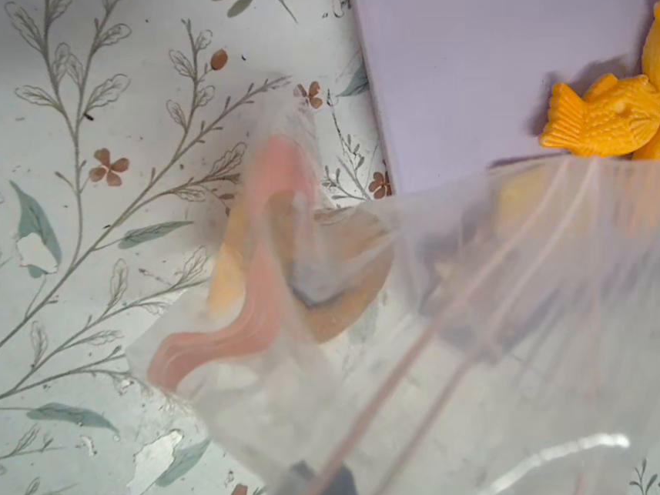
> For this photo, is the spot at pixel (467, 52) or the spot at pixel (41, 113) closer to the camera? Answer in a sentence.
Of the two, the spot at pixel (467, 52) and the spot at pixel (41, 113), the one nearest the camera is the spot at pixel (41, 113).
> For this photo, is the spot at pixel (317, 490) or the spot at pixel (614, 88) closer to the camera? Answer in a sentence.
Of the two, the spot at pixel (317, 490) and the spot at pixel (614, 88), the one nearest the camera is the spot at pixel (317, 490).
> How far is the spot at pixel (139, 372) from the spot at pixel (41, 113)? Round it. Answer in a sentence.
The straight-line distance between the spot at pixel (139, 372) and the spot at pixel (41, 113) is 10 centimetres.
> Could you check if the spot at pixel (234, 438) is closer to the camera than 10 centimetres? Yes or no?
no
